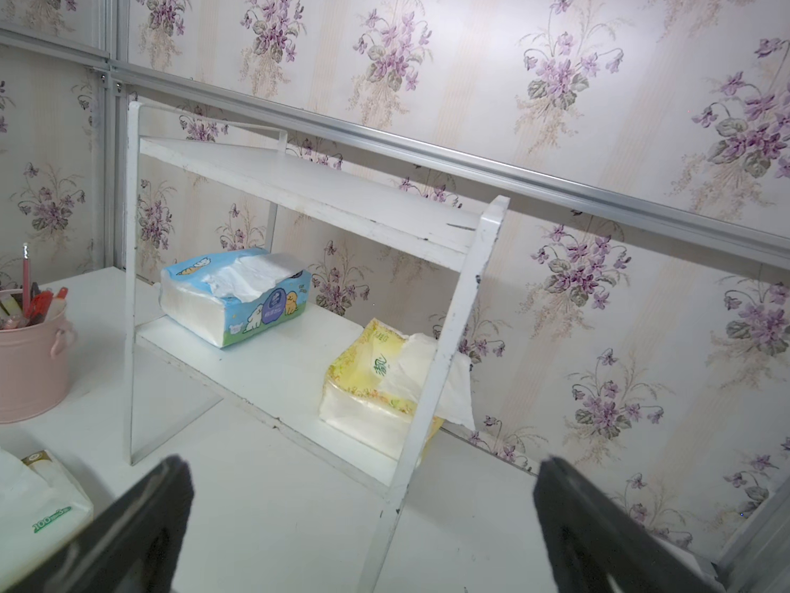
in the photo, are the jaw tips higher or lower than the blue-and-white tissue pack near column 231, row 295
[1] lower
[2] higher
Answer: 1
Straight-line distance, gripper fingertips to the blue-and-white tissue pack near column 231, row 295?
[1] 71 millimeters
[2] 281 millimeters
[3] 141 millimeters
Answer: 2
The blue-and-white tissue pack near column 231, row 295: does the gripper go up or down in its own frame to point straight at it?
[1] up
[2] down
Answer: 2
